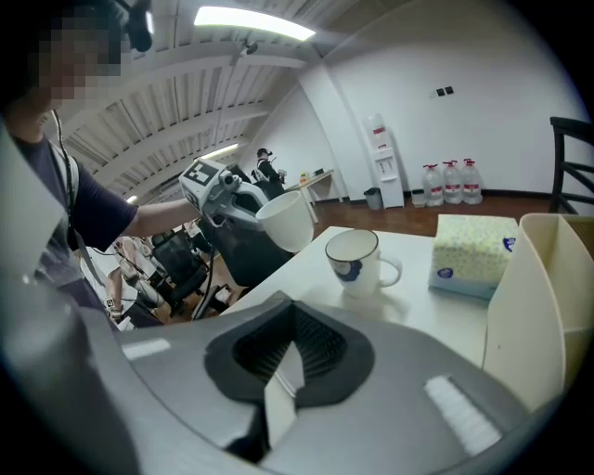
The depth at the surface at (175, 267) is 1.5m.
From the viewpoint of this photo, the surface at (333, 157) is 2.5m away.
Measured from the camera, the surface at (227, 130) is 2.9m away.
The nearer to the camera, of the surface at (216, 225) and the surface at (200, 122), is the surface at (216, 225).
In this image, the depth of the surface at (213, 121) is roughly 2.1m.
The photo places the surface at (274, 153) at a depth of 3.5m.
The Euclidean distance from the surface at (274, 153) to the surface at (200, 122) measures 2.0m.
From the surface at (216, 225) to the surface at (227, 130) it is 4.1m.
